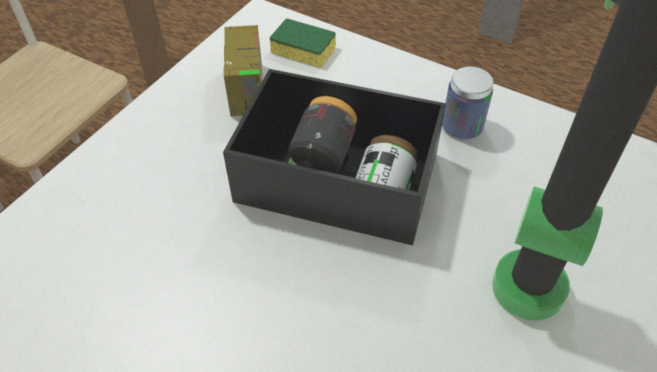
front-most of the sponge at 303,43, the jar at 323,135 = The jar.
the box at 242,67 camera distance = 109 cm.
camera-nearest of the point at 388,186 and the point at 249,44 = The point at 388,186.
